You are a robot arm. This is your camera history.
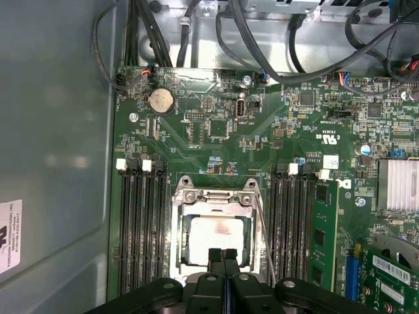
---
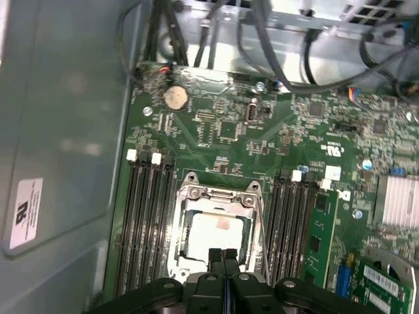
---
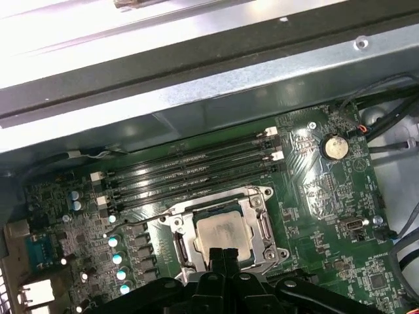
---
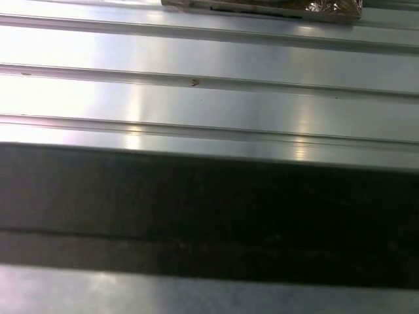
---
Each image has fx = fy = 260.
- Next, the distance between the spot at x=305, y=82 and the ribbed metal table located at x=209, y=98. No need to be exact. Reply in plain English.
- Straight-line distance, the spot at x=305, y=82 to the ribbed metal table located at x=209, y=98: 78 millimetres.
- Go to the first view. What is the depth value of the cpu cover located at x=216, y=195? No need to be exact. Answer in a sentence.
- The cpu cover located at x=216, y=195 has a depth from the camera of 212 millimetres.
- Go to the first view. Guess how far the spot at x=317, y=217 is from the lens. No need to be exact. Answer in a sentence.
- The z-distance from the camera to the spot at x=317, y=217 is 204 millimetres.
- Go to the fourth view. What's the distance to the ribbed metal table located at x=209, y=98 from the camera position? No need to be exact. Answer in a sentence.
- The z-distance from the camera to the ribbed metal table located at x=209, y=98 is 204 millimetres.
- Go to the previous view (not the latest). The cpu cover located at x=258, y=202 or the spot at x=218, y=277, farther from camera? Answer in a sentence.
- Of the cpu cover located at x=258, y=202 and the spot at x=218, y=277, the more remote from the camera is the cpu cover located at x=258, y=202.
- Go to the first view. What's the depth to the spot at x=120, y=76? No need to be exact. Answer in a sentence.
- The distance between the camera and the spot at x=120, y=76 comes out to 209 millimetres.
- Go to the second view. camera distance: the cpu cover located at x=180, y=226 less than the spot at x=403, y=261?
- No
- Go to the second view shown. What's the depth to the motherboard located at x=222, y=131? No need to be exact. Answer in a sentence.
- In camera coordinates, the motherboard located at x=222, y=131 has a depth of 227 millimetres.
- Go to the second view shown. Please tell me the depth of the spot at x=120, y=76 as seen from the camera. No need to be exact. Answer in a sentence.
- Looking through the camera, the spot at x=120, y=76 is about 205 millimetres away.
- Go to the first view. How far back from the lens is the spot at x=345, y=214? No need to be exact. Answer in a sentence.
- The distance from the camera to the spot at x=345, y=214 is 218 millimetres.
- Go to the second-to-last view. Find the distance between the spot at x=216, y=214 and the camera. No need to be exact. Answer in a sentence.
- The range from the camera to the spot at x=216, y=214 is 218 millimetres.
